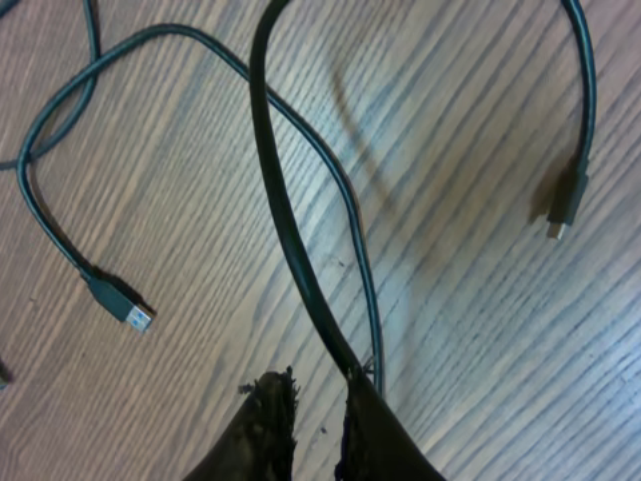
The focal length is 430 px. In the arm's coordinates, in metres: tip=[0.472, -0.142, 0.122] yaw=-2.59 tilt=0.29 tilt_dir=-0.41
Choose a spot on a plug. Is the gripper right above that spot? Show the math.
Plug: at (116, 295)
Spot straight below the gripper: (368, 262)
Error right in the picture ≈ -0.141 m
Error up in the picture ≈ -0.027 m
Picture right, in the arm's axes = (cos(yaw), sin(yaw)) = (cos(-2.59), sin(-2.59)) = (-0.852, -0.524)
Picture up, in the arm's axes = (-sin(yaw), cos(yaw)) = (0.524, -0.852)
Move = error right × picture right + error up × picture up = -0.141 × (-0.852, -0.524) + (-0.027) × (0.524, -0.852) = (0.106, 0.097) m
New position = tip + move = (0.472, -0.142) + (0.106, 0.097) = (0.578, -0.045) m
Length of the move = √(0.106² + 0.097²) = 0.144 m
Lined up (within 0.02 m)? 0.144 ≥ 0.02, so no
